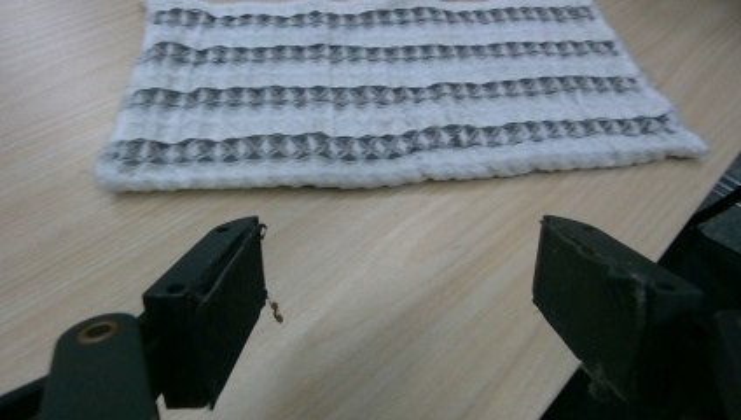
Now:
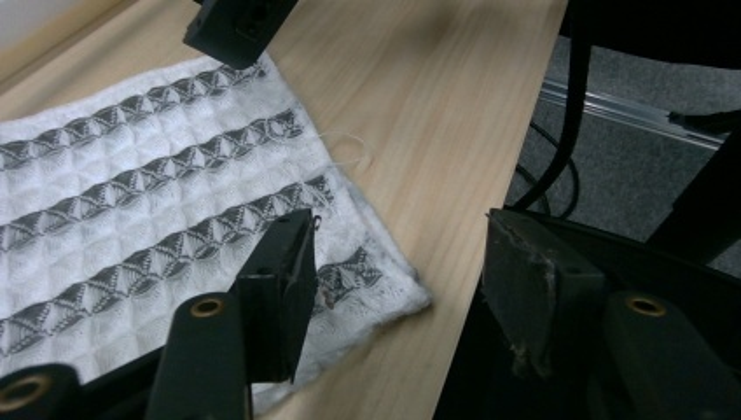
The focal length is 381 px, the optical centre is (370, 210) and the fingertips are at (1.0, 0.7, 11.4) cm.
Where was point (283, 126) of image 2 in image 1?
[605, 48]
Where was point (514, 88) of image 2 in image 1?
out of view
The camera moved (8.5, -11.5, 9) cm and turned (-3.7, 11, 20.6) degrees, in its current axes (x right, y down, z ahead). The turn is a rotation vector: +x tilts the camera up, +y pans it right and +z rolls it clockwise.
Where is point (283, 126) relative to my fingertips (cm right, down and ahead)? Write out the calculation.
Same point in image 1: (605, 48)
Lens distortion: small
With the camera's turn undone = (605, 48) rotated by (3.7, -11, -20.6) degrees = (451, -25)
Shift in x = 451 - 283 = 168 px
Pixels from centre = 451 - 370 = 81 px
Depth = (focal length · move right - pixels from centre · move ahead) / shift = (381 · 8.5 - 81 · 9) / 168 = (3238.5 - 729) / 168 = 2509.5 / 168 = 14.9 cm
Right of the camera = (x - centre x) · depth / focal length = (283 - 370) · 14.9 / 381 = -3.4 cm
Down from the camera = (y - centre y) · depth / focal length = (126 - 210) · 14.9 / 381 = -3.3 cm
From the fingertips = (right, down, depth) - fingertips = (-3.4, -3.3, 14.9) - (1.0, 0.7, 11.4) = (-4.4, -4.0, 3.5) cm
Between the fingers? no
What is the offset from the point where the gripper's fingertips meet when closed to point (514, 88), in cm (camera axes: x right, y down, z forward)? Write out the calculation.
Same point in image 1: out of view, so can't triangulate
Depth ≈ 16.6 cm
Right of the camera = (x - centre x) · depth / focal length = (514 - 370) · 16.6 / 381 = 6.3 cm
Down from the camera = (y - centre y) · depth / focal length = (88 - 210) · 16.6 / 381 = -5.3 cm
From the fingertips = (right, down, depth) - fingertips = (6.3, -5.3, 16.6) - (1.0, 0.7, 11.4) = (5.3, -6.0, 5.2) cm
Between the fingers? no
